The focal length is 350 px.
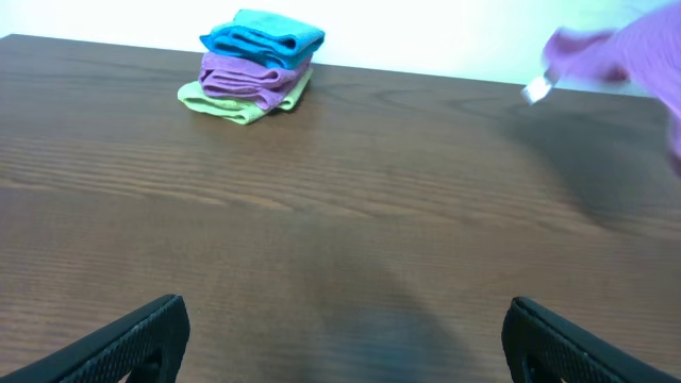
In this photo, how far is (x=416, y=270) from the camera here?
287 mm

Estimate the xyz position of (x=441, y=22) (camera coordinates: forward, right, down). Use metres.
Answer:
(0.554, 0.158, -0.273)

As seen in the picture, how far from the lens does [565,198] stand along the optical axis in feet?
1.234

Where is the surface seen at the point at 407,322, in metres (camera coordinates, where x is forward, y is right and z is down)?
(0.251, 0.047, 0.095)

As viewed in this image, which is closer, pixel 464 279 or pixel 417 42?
pixel 464 279

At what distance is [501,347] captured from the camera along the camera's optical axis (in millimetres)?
244

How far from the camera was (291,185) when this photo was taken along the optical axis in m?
0.350

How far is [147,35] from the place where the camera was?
56.5 cm

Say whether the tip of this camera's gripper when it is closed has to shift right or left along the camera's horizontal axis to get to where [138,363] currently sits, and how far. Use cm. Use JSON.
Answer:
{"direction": "left", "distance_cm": 4.4}

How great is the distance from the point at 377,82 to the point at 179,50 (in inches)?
13.19

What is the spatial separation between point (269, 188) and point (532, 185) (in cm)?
29.0

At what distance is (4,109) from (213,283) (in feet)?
1.214

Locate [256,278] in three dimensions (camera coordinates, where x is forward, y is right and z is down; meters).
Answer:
(0.267, -0.066, 0.066)

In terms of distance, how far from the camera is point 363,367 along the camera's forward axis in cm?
22.5

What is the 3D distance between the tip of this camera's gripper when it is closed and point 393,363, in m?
0.159

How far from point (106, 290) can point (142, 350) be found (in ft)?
0.707

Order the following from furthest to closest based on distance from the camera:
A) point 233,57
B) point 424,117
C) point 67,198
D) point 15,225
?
point 424,117
point 233,57
point 67,198
point 15,225

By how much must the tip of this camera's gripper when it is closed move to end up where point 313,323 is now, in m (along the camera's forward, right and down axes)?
(0.149, -0.020, 0.059)

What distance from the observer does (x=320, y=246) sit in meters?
0.296

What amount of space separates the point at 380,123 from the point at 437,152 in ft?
0.284

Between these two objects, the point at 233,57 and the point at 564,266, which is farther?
the point at 233,57

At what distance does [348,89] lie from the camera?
0.521m

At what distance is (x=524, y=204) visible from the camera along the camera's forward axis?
0.362 m

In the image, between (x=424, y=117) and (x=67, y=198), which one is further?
(x=424, y=117)

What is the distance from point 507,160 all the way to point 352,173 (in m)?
0.198

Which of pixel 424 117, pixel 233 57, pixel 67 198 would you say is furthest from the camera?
pixel 424 117

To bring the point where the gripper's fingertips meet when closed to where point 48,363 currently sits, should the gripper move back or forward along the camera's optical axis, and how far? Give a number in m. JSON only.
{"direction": "back", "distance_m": 0.037}
